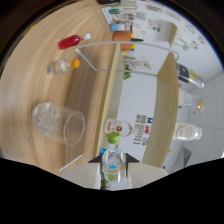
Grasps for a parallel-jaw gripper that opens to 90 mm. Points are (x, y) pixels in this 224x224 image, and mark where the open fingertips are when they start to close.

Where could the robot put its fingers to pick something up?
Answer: [[54, 81], [62, 53]]

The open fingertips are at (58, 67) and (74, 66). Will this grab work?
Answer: No

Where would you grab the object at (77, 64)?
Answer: [[60, 76], [74, 56]]

